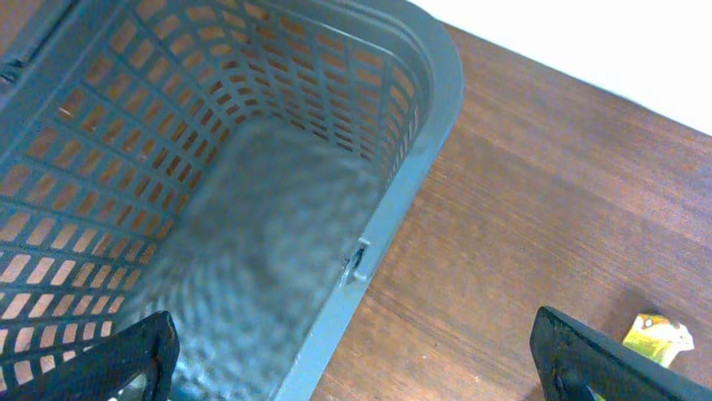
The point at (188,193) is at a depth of 47.5 centimeters.
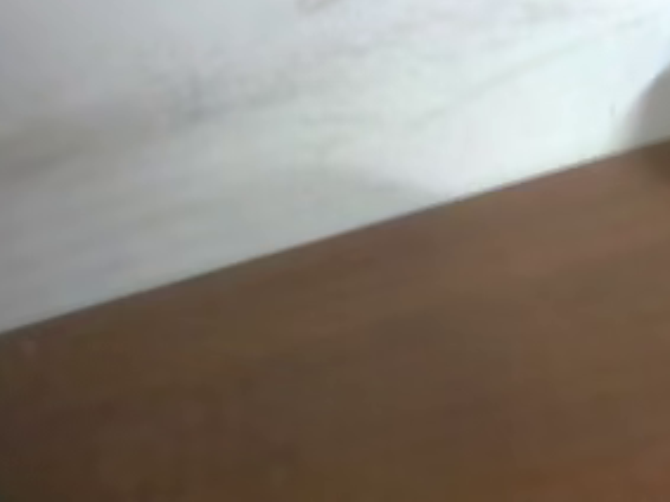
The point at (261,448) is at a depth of 41.5 centimeters.
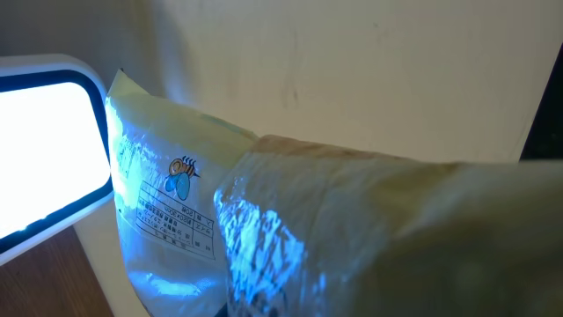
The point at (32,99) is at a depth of 13.9 centimeters.
